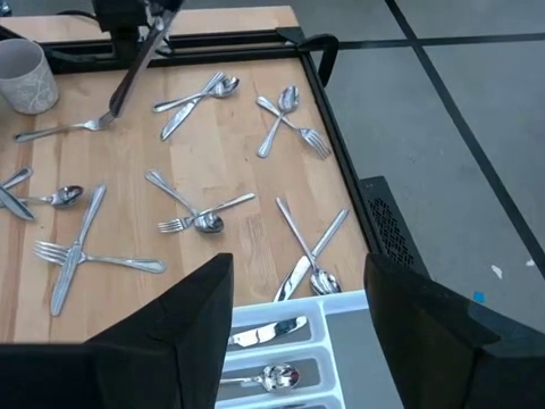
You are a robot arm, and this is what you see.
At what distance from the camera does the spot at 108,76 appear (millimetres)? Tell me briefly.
736 mm from the camera.
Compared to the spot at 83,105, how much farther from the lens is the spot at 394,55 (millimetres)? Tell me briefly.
Just about 1620 mm.
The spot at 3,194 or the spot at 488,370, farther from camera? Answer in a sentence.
The spot at 3,194, it's more distant.
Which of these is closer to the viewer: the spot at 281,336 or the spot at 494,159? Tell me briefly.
Going with the spot at 281,336.
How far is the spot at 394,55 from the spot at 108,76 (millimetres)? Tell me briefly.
approx 2032 mm
